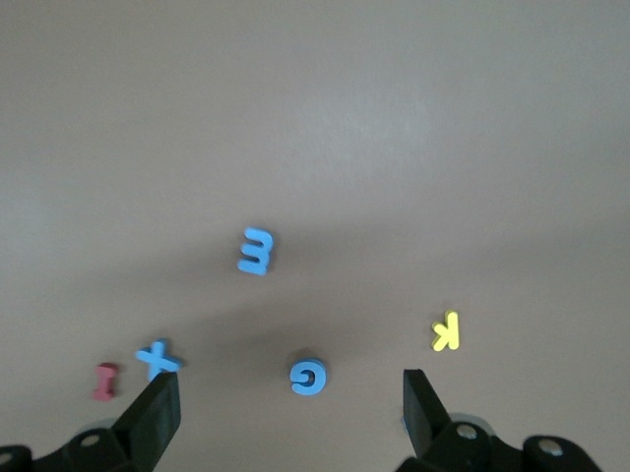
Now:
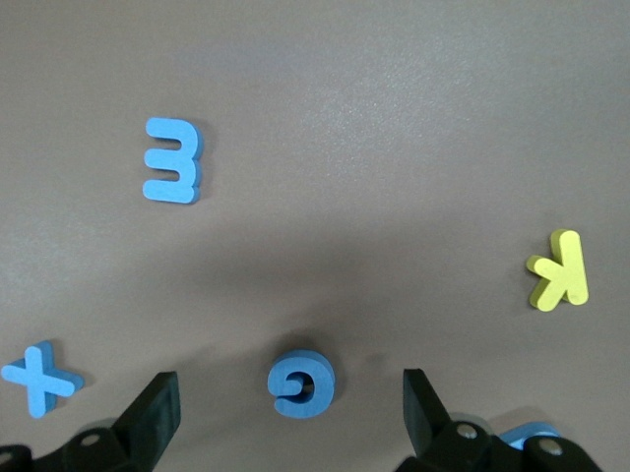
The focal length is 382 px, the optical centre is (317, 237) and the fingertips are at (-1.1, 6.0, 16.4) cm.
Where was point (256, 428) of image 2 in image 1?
[279, 398]
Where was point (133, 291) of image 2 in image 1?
[220, 317]
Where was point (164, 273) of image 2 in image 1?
[240, 310]
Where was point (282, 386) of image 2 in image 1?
[297, 377]
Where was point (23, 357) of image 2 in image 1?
[149, 346]
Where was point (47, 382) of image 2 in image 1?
[162, 362]
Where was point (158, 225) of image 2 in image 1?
[242, 285]
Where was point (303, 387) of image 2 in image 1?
[309, 378]
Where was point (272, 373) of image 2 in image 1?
[293, 369]
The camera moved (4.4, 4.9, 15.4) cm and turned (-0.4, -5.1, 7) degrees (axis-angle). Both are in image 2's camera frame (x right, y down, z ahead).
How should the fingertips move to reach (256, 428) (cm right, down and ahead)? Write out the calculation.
Match in image 1: (279, 398)
Lens distortion: small
Without the rotation = (279, 398) rotated by (0.4, 5.1, -7) degrees = (333, 396)
Disparity in x = 333 − 256 = 77 px
Pixels from centre = 333 − 317 = 16 px
Depth = (focal length × move right − pixels from centre × move ahead) / disparity = (382 × 4.4 − 16 × 15.4) / 77 = (1680.8 − 246.4) / 77 = 1434.4 / 77 = 18.6 cm
Right of the camera = (x − centre x) × depth / focal length = (256 − 317) × 18.6 / 382 = -3.0 cm
Down from the camera = (y − centre y) × depth / focal length = (428 − 237) × 18.6 / 382 = 9.3 cm
From the fingertips = (right, down, depth) − fingertips = (-3.0, 9.3, 18.6) − (-1.1, 6.0, 16.4) = (-1.9, 3.3, 2.2) cm
Would closing now pinch that exact spot? no
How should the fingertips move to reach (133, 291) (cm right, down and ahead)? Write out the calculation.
Match in image 1: (220, 317)
Lens distortion: small
Without the rotation = (220, 317) rotated by (0.4, 5.1, -7) degrees = (266, 322)
Disparity in x = 266 − 133 = 133 px
Pixels from centre = 266 − 317 = -51 px
Depth = (focal length × move right − pixels from centre × move ahead) / disparity = (382 × 4.4 − (-51) × 15.4) / 133 = (1680.8 − (-785.4)) / 133 = 2466.2 / 133 = 18.5 cm
Right of the camera = (x − centre x) × depth / focal length = (133 − 317) × 18.5 / 382 = -8.9 cm
Down from the camera = (y − centre y) × depth / focal length = (291 − 237) × 18.5 / 382 = 2.6 cm
From the fingertips = (right, down, depth) − fingertips = (-8.9, 2.6, 18.5) − (-1.1, 6.0, 16.4) = (-7.8, -3.4, 2.1) cm
Would closing now pinch that exact spot? no
